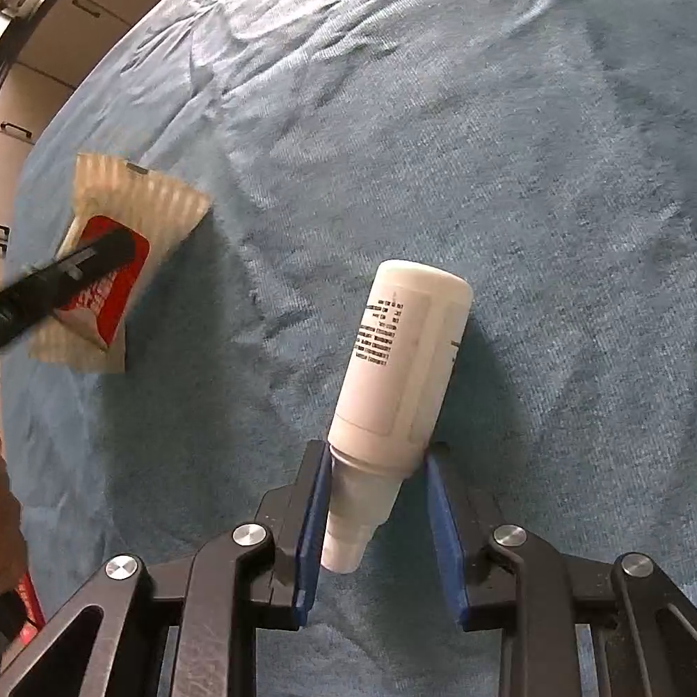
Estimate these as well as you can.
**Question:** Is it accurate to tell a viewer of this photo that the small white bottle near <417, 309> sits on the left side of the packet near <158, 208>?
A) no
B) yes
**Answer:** A

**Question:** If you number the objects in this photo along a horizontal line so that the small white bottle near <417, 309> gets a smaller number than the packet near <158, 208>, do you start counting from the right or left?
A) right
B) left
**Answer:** A

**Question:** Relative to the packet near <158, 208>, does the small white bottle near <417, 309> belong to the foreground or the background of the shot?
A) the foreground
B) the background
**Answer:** A

